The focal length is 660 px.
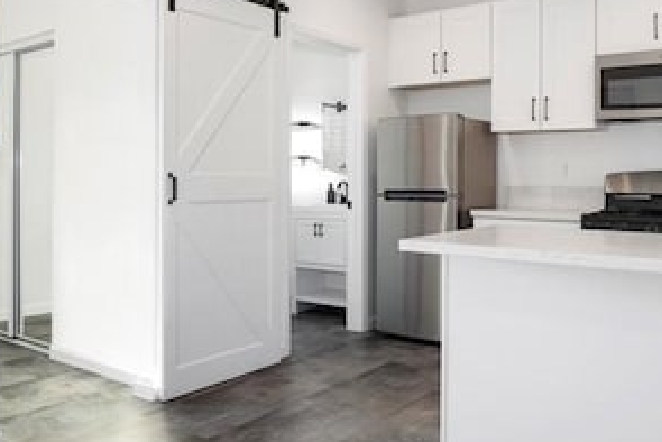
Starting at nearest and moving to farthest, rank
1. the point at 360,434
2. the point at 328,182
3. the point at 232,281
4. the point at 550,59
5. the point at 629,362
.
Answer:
the point at 629,362, the point at 360,434, the point at 232,281, the point at 550,59, the point at 328,182

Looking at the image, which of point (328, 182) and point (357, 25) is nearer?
point (357, 25)

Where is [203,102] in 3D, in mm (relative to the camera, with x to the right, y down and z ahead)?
(-729, -675, 3658)

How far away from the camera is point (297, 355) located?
4527 mm

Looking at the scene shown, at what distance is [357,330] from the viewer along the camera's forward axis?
5241mm

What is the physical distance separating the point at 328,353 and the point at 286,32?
2.17 m

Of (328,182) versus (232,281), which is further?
(328,182)

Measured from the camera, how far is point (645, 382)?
2353 millimetres

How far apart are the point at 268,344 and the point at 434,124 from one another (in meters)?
1.97

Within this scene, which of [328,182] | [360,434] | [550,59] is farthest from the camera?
[328,182]

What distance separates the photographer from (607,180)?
4.79m

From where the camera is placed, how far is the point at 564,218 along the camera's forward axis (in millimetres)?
4577

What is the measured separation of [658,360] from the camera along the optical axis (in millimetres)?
2327

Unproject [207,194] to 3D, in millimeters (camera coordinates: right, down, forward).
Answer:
(-711, -158, 3723)

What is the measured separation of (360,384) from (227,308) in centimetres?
88

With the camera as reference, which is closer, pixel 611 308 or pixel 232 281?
pixel 611 308

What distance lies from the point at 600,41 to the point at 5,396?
4.28 meters

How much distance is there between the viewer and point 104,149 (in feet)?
12.5

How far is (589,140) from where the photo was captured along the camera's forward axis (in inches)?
196

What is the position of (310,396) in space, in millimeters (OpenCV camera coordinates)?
(-124, 948, 3697)

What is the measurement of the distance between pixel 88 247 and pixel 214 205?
88 centimetres

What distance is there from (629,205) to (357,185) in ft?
6.16

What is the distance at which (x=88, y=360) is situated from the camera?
401cm
